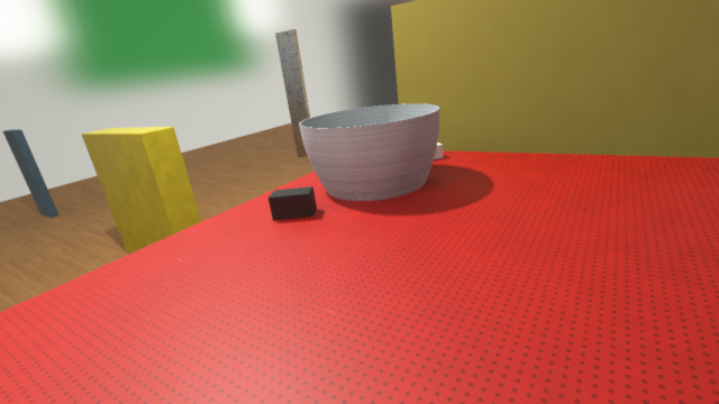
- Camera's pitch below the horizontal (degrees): 20
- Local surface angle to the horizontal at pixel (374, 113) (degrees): 87
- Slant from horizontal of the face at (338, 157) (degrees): 81
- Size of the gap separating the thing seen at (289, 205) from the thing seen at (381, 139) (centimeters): 3.5
